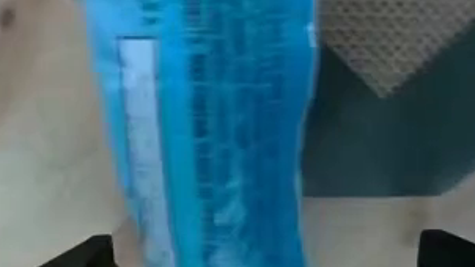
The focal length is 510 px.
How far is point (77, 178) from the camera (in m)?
0.12
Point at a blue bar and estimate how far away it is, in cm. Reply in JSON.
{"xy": [205, 107], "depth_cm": 7.3}
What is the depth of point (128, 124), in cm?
7.6
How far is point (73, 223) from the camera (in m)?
0.12
